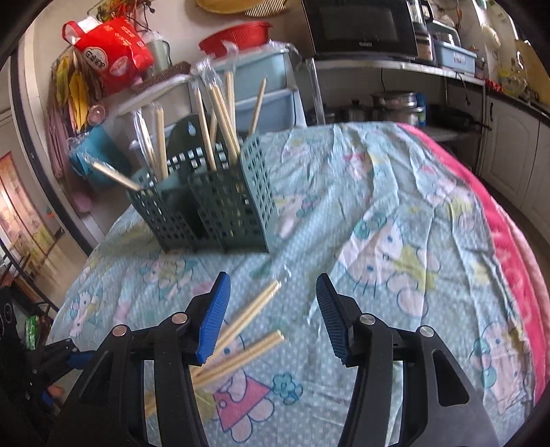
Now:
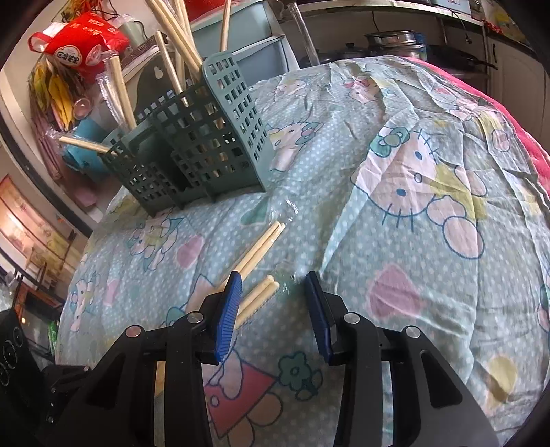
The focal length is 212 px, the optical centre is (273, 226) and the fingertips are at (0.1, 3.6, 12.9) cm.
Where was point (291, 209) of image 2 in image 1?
[287, 272]
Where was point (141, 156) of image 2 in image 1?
[169, 204]
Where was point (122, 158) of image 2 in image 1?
[150, 199]
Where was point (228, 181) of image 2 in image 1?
[240, 240]
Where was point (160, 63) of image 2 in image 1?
[195, 122]
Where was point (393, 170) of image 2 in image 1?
[367, 250]
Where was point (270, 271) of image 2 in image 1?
[270, 317]
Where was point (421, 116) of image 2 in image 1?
[402, 200]
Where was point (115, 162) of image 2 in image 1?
[143, 200]
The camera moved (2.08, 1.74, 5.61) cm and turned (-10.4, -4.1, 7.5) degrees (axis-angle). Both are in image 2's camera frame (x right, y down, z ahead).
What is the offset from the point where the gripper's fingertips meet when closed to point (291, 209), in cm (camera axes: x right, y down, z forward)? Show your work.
Match in image 1: (287, 272)
Lens distortion: small
With the camera's turn undone = (287, 272) rotated by (10.4, 4.1, -7.5) degrees = (305, 230)
Shift in y = 230 - 209 = 21 px
Pixels from centre = 230 - 226 = 4 px
Depth = (focal length * move down - pixels from centre * move ahead) / shift = (212 * 1.74 - 4 * 5.61) / 21 = (368.88 - 22.44) / 21 = 346.44 / 21 = 16.5 cm
Right of the camera = (x - centre x) * depth / focal length = (291 - 273) * 16.5 / 212 = 1.4 cm
Down from the camera = (y - centre y) * depth / focal length = (209 - 226) * 16.5 / 212 = -1.3 cm
From the fingertips = (right, down, depth) - fingertips = (1.4, -1.3, 16.5) - (0.1, 3.6, 12.9) = (1.3, -4.9, 3.6) cm
Would closing now pinch that exact spot? no
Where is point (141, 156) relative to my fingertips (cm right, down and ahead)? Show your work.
Match in image 1: (169, 204)
Lens distortion: too large to triangulate
Depth ≈ 17.1 cm
Right of the camera ≈ -13.0 cm
Down from the camera ≈ -6.9 cm
From the fingertips = (right, down, depth) - fingertips = (-13.0, -6.9, 17.1) - (0.1, 3.6, 12.9) = (-13.1, -10.5, 4.2) cm
Would closing now pinch that exact spot? no
